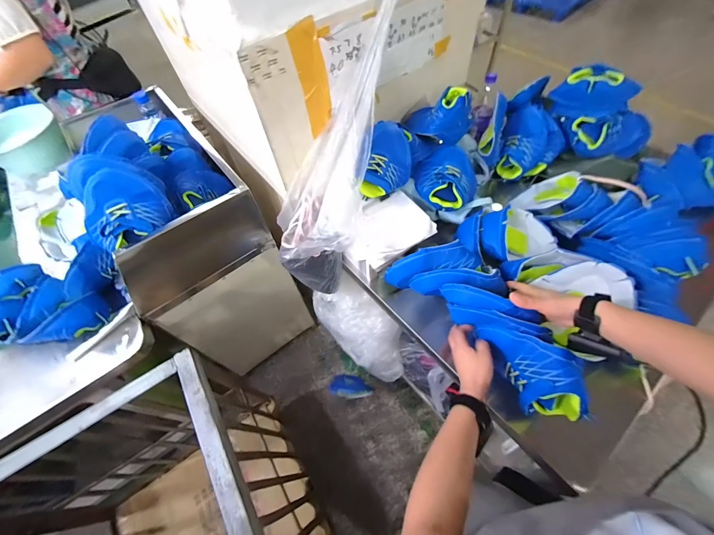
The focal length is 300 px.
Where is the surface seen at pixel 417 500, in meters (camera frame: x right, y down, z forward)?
(0.075, 0.290, 0.374)

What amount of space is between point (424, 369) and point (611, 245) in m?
0.532

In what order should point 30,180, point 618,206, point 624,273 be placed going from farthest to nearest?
point 30,180 > point 618,206 > point 624,273

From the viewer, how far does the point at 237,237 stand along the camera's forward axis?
1.255 metres

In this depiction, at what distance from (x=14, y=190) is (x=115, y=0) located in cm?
118.6

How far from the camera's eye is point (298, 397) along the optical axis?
1327 mm

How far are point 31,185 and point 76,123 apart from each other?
37.5 centimetres

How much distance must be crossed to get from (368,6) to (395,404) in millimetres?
1332

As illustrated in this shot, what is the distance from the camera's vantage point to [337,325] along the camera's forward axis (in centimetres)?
99.4

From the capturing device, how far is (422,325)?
0.731 meters

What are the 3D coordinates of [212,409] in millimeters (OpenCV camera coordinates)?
(-299, 292, 619)

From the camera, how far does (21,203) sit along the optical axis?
1072 millimetres

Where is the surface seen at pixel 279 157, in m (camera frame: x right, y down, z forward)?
(-0.171, -0.244, 0.661)

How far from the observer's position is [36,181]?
116.4 centimetres

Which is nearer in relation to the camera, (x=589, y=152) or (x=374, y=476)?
(x=589, y=152)

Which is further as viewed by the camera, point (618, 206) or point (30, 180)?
point (30, 180)

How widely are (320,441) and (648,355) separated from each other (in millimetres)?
1201

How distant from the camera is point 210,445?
22.77 inches

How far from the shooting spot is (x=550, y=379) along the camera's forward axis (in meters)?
0.470

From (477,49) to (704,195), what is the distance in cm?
110.2

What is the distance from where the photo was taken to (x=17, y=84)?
90.0 centimetres

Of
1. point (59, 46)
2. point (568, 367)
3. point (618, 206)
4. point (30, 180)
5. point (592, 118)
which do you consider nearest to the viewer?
point (568, 367)

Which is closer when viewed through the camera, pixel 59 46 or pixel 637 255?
pixel 637 255
